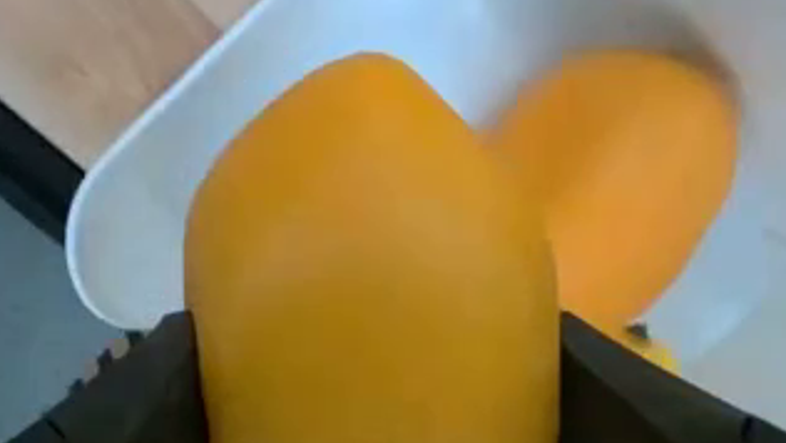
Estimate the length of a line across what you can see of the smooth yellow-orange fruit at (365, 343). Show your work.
Real span ≈ 4.1 cm
Edge pixels: (200, 360), (556, 325)
Span in the image = √((556 − 200)² + (360 − 325)²) = 358 px
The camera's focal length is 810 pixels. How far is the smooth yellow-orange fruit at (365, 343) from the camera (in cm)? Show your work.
Distance from the camera = focal length × real span ÷ span in the image = 810 × 4.1 ÷ 358 = 9.3 cm
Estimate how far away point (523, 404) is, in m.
0.091
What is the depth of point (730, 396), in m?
0.250
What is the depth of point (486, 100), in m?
0.223
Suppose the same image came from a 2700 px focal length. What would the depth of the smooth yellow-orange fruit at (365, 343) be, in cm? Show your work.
Distance from the camera = focal length × real span ÷ span in the image = 2700 × 4.1 ÷ 358 = 30.9 cm
